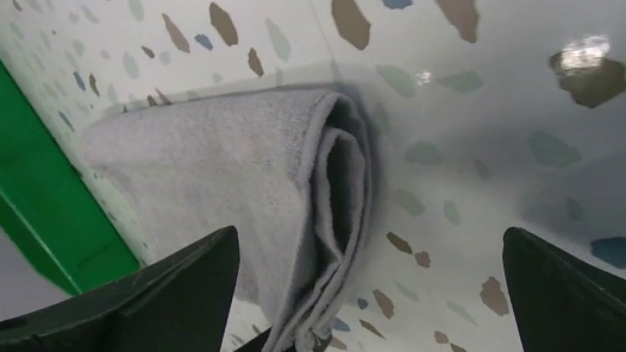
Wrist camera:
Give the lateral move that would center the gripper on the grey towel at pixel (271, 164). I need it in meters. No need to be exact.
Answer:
Left: 0.04 m
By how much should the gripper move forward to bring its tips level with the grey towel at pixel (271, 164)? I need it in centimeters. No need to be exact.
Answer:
5 cm
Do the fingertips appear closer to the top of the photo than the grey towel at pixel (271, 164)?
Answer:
No
